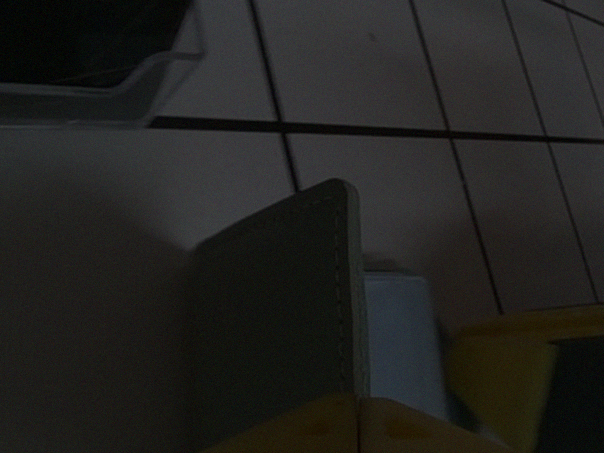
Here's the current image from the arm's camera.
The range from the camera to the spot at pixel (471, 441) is 3 in.
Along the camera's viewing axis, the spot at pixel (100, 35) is 5 in out.
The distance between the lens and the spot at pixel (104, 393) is 6 in.
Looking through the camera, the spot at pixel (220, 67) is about 8 in away.
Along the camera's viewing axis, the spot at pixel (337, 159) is 9 in out.
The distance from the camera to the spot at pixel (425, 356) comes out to 7 in.
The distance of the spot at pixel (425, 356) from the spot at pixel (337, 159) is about 3 in.
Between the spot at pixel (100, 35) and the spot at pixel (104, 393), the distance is 3 in.
